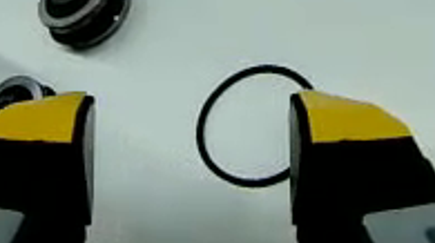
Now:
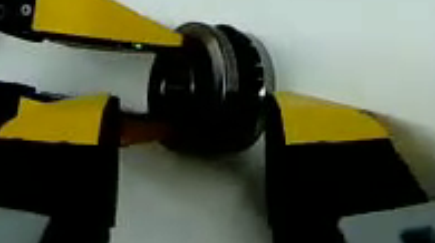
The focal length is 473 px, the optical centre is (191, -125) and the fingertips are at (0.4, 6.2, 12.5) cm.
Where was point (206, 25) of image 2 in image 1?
[35, 82]
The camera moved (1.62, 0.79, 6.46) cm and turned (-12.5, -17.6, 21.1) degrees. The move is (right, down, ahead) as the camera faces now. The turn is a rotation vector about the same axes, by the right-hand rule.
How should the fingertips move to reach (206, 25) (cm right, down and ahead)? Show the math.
Same point in image 1: (35, 82)
Lens distortion: too large to triangulate
Depth by eye ≈ 13.3 cm
Right of the camera ≈ 0.4 cm
Down from the camera ≈ 4.4 cm
From the fingertips = (right, down, depth) - fingertips = (0.4, 4.4, 13.3) - (0.4, 6.2, 12.5) = (0.0, -1.8, 0.8) cm
Between the fingers? no
